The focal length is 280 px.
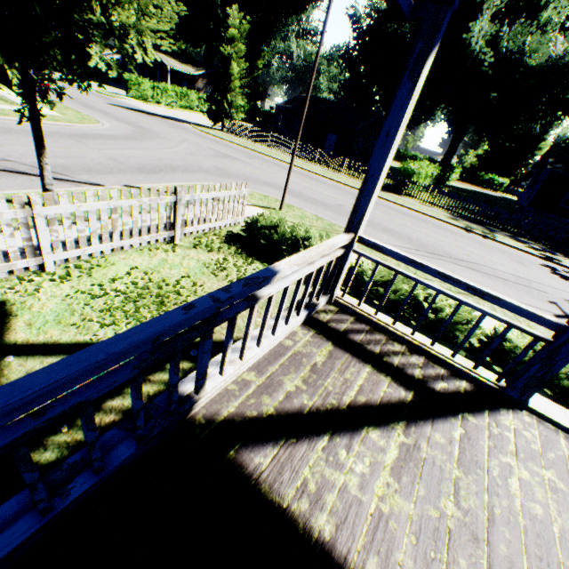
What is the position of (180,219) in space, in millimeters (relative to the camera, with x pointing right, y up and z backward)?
(-2355, 1473, -6414)

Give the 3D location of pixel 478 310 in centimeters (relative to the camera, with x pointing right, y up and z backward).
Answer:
(220, -30, -322)

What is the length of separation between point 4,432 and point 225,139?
25575 millimetres

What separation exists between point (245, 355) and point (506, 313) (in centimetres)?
795

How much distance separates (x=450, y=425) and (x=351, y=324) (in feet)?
5.02

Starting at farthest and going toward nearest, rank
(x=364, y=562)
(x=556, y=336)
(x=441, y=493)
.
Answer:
(x=556, y=336) → (x=441, y=493) → (x=364, y=562)

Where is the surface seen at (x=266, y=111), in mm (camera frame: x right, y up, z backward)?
(-3363, 31910, -52500)

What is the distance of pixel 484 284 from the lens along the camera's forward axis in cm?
934

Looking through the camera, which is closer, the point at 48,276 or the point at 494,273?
the point at 48,276

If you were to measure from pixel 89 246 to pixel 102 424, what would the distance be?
3.84 metres

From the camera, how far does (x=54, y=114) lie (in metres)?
15.2

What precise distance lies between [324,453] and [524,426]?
240cm

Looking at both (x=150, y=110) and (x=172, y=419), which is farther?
(x=150, y=110)

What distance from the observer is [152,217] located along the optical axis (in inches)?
233

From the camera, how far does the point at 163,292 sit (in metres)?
4.97

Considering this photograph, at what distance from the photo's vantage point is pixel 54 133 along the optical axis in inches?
483

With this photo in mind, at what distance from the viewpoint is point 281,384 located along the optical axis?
2.74 m

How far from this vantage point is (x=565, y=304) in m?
9.62

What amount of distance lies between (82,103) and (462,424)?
29265 millimetres

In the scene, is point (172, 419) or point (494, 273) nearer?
point (172, 419)

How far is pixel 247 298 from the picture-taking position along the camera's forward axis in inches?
90.0

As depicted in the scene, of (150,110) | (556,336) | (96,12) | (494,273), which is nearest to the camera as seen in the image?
(556,336)

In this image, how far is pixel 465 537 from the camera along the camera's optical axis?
201cm
